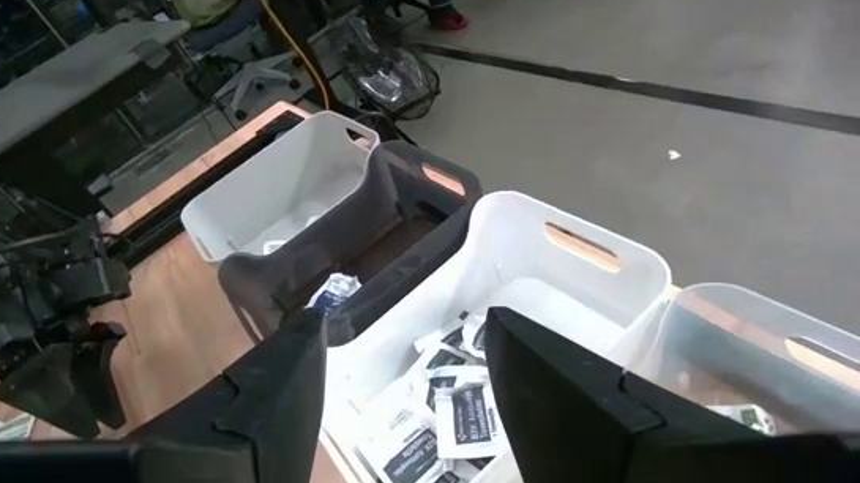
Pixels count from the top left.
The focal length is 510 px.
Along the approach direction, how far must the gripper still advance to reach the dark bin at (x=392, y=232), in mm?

I'd say 365 mm.

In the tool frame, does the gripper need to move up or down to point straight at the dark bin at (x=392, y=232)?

Shift down.

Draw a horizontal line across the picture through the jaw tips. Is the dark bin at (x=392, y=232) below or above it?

In the picture, the dark bin at (x=392, y=232) is above the jaw tips.

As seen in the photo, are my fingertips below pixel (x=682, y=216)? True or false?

True.

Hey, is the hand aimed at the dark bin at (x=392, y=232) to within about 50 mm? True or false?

false

